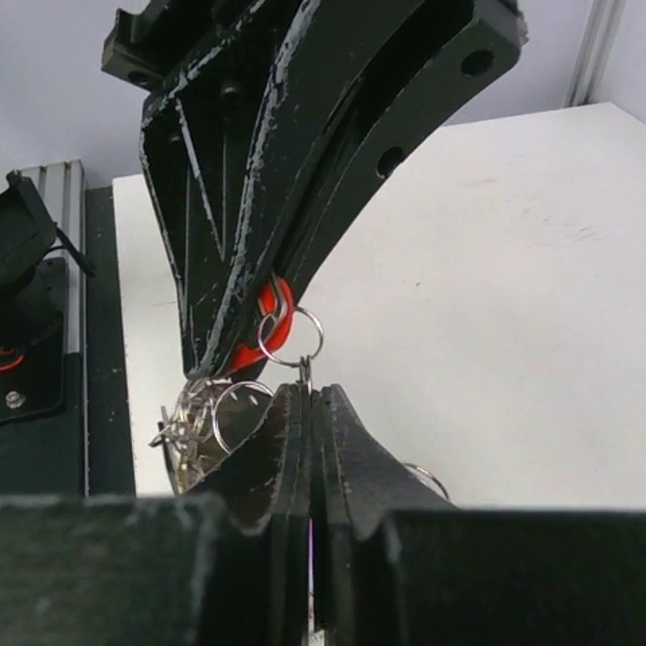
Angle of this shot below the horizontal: 44 degrees
